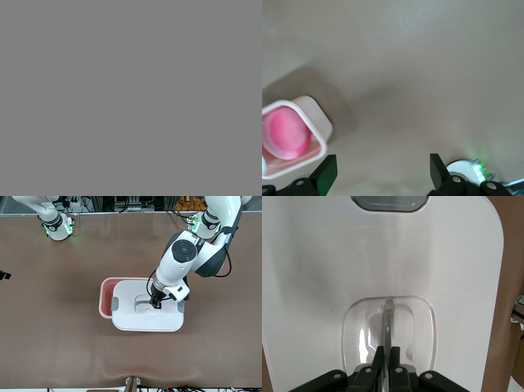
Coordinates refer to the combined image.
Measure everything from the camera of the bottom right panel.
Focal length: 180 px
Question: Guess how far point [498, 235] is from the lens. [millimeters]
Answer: 133 millimeters

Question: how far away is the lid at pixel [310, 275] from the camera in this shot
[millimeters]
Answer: 153 millimeters

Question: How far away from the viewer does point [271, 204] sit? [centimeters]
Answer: 13.7 centimeters

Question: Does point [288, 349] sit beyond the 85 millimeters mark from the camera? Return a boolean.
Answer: true

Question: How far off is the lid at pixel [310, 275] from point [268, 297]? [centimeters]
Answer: 4.4 centimeters

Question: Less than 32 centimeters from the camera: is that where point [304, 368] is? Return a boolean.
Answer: true

